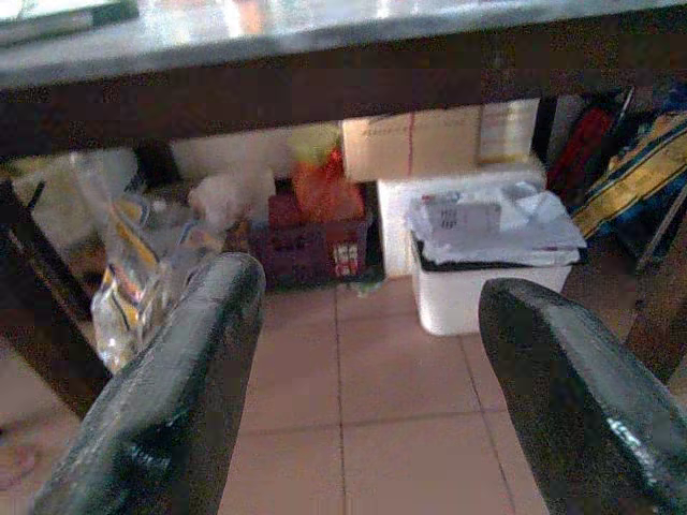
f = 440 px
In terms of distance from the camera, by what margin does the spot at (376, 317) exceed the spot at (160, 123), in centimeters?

63.9

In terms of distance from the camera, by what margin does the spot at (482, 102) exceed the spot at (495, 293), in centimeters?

35.7

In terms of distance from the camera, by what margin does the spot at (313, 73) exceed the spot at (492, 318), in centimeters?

30.8

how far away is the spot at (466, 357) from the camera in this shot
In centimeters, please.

96.2

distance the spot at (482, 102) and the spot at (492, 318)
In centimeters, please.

41.0

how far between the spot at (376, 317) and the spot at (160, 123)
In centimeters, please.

75.2

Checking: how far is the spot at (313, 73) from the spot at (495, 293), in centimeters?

36.4

